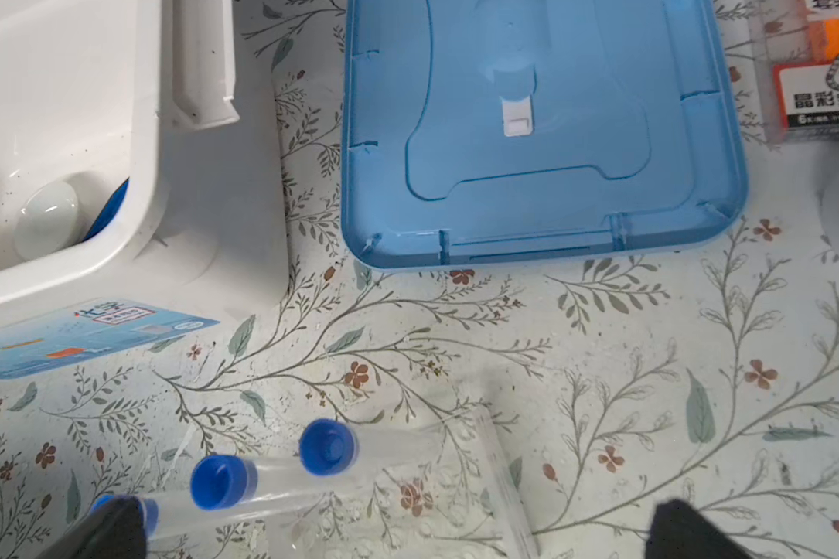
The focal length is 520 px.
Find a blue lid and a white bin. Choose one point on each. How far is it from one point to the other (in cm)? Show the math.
Blue lid: pixel (540, 126), depth ≈ 34.6 cm
White bin: pixel (24, 59), depth ≈ 38.1 cm
Gap across the image ≈ 37.1 cm
Depth gap = 38.1 − 34.6 = 3.5 cm
Straight-line distance = √(gap across the image² + depth gap²) = √(37.1² + 3.5²) = 37.3 cm
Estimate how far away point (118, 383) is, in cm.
38.2
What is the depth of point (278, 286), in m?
0.34
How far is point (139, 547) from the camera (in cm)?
9.2
